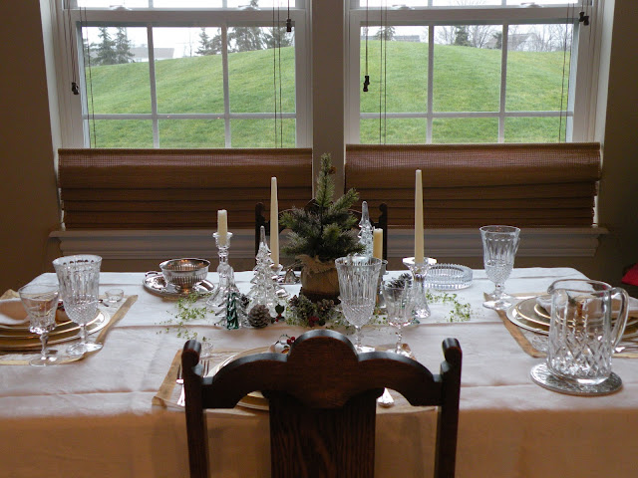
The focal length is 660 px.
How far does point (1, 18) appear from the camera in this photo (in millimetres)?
2684

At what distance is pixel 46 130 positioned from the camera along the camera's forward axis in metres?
2.79

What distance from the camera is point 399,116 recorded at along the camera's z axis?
9.68ft

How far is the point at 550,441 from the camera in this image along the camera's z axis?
3.46 feet

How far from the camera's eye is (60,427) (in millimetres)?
1044

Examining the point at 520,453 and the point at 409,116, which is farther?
the point at 409,116

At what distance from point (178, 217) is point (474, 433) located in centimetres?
206

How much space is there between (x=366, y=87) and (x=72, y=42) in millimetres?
1279

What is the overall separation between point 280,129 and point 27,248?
1215 millimetres

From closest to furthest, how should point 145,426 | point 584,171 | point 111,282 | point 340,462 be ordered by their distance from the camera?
point 340,462 → point 145,426 → point 111,282 → point 584,171

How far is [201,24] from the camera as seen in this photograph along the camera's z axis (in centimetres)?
290

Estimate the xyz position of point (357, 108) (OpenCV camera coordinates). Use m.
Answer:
(0.17, -0.58, 2.94)

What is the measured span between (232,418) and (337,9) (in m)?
2.06

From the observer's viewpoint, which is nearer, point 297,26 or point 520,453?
point 520,453

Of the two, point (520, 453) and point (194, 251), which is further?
point (194, 251)

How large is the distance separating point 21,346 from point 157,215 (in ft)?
5.18

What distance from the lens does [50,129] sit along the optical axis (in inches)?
110

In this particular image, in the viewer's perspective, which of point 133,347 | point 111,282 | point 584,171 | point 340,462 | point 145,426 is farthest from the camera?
point 584,171

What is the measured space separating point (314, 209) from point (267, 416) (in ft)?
2.57

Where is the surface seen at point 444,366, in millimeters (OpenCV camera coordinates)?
(159, 163, 843)

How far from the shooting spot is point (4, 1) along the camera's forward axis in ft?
8.77

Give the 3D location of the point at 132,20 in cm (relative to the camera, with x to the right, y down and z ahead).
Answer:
(-81, -95, 288)

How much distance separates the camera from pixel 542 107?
2.95m
